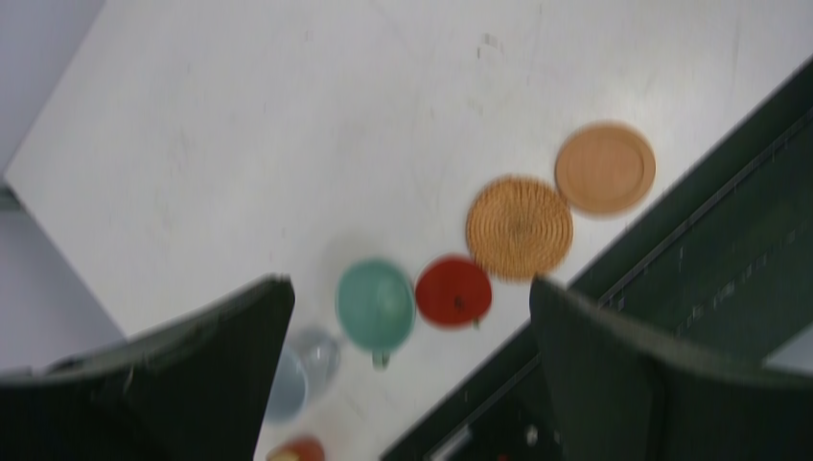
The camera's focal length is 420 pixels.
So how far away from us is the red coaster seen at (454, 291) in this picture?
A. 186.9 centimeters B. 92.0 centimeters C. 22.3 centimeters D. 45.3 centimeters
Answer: D.
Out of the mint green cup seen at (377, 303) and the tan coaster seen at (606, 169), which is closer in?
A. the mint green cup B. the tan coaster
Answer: B.
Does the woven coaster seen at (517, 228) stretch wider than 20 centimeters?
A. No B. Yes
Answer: A.
